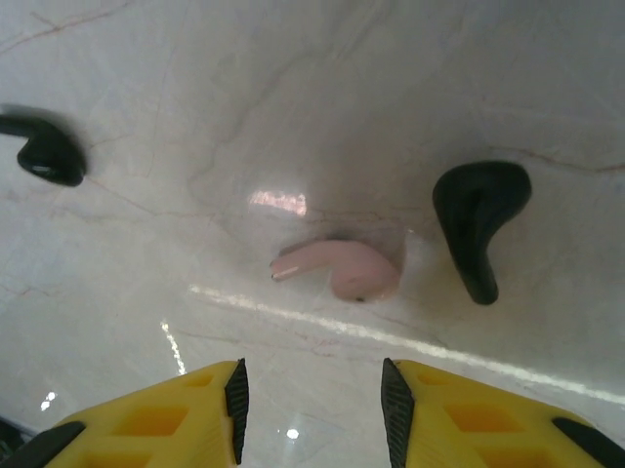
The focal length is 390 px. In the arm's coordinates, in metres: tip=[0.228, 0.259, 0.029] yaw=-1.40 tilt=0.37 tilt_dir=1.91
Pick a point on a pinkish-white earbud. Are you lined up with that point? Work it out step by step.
Pinkish-white earbud: pixel (365, 277)
Spot straight below the gripper: (337, 327)
Offset right in the picture: about 0.009 m
Offset up in the picture: about 0.026 m
Picture right, in the arm's axes = (cos(yaw), sin(yaw)) = (cos(-1.40), sin(-1.40)) = (0.170, -0.985)
Picture up, in the arm's axes = (-sin(yaw), cos(yaw)) = (0.985, 0.170)
Move = offset right * picture right + offset up * picture up = 0.009 * (0.170, -0.985) + 0.026 * (0.985, 0.170) = (0.027, -0.004) m
Goal = tip + move = (0.228, 0.259) + (0.027, -0.004) = (0.255, 0.255) m
Length of the move = sqrt(0.027^2 + (-0.004)^2) = 0.027 m
Lined up (within 0.02 m)? 0.027 >= 0.02, so no
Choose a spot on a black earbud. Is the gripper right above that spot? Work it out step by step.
Black earbud: pixel (51, 155)
Spot straight below the gripper: (337, 327)
Offset right in the picture: about -0.080 m
Offset up in the picture: about 0.045 m
Picture right, in the arm's axes = (cos(yaw), sin(yaw)) = (cos(-1.40), sin(-1.40)) = (0.170, -0.985)
Picture up, in the arm's axes = (-sin(yaw), cos(yaw)) = (0.985, 0.170)
Move = offset right * picture right + offset up * picture up = -0.080 * (0.170, -0.985) + 0.045 * (0.985, 0.170) = (0.031, 0.086) m
Goal = tip + move = (0.228, 0.259) + (0.031, 0.086) = (0.259, 0.345) m
Length of the move = sqrt(0.031^2 + 0.086^2) = 0.091 m
Lined up (within 0.02 m)? 0.091 >= 0.02, so no
